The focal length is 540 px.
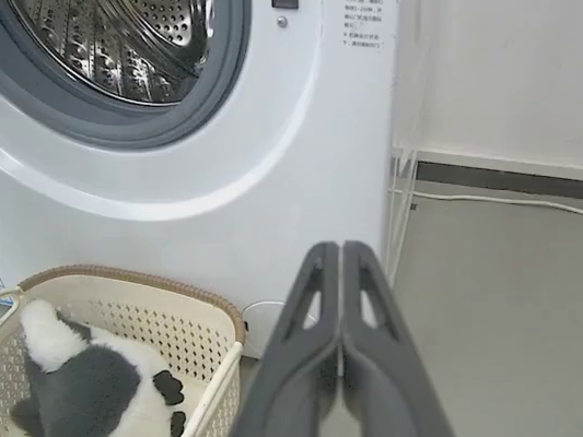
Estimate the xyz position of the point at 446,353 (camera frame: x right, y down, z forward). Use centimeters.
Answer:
(21.5, 18.8, 73.3)

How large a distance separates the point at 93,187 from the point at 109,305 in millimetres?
156

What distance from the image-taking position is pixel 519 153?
989 mm

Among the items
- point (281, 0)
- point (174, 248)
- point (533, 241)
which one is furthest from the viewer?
point (533, 241)

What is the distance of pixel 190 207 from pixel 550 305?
22.17 inches

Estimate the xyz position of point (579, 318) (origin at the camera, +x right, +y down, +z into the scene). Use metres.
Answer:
(0.427, 0.148, 0.768)

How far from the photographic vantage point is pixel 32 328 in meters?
0.61

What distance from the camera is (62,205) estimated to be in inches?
25.10

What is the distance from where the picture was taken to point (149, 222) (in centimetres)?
60.8

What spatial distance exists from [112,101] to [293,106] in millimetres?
241

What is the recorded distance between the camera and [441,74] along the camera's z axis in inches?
37.46

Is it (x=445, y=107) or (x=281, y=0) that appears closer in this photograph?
(x=281, y=0)

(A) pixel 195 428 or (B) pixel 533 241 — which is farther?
(B) pixel 533 241

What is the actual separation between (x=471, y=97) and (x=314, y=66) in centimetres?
59.3

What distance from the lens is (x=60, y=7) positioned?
65.9 cm

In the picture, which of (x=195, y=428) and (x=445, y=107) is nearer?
(x=195, y=428)

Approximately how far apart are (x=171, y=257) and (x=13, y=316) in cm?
20.0

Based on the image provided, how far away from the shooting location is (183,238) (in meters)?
0.61

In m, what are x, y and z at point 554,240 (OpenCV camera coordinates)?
(0.460, 0.039, 0.914)

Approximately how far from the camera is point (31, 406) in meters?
0.65

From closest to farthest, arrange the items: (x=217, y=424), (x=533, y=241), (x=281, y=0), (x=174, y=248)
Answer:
(x=281, y=0), (x=217, y=424), (x=174, y=248), (x=533, y=241)

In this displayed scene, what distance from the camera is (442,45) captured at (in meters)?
0.92

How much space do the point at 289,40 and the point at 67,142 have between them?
29.2cm
